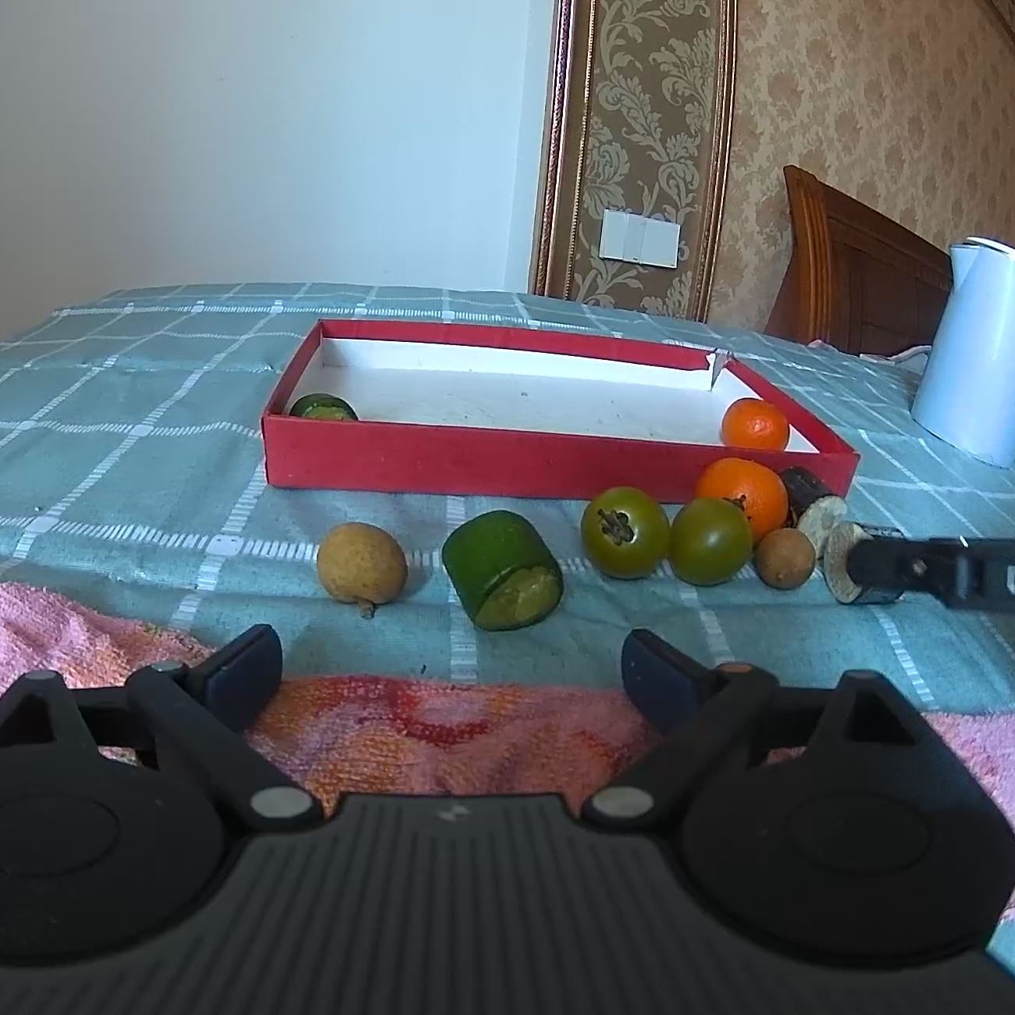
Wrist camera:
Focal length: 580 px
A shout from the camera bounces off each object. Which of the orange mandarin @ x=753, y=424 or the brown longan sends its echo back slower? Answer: the orange mandarin
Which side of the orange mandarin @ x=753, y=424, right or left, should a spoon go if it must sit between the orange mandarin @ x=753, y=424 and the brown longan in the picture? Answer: left
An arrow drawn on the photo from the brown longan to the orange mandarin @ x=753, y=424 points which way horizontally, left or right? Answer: right
